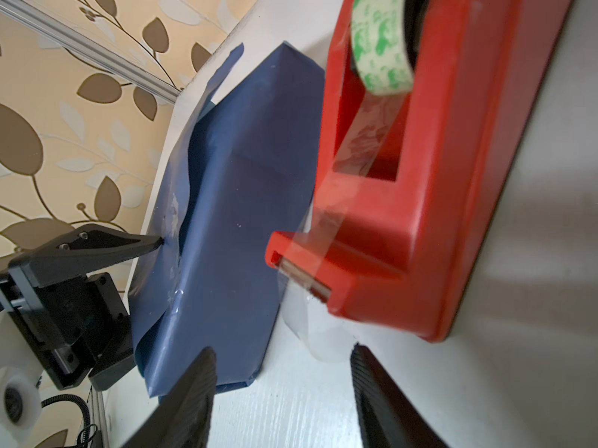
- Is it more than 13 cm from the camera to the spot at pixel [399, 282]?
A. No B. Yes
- A
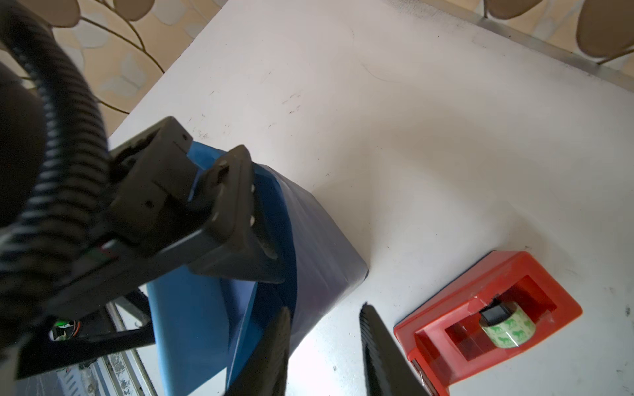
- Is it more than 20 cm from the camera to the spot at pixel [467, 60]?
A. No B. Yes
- B
